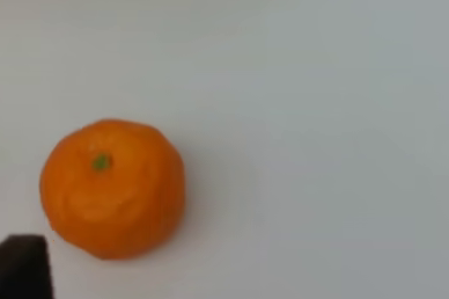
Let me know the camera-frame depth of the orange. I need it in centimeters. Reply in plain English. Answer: 34.1 cm.
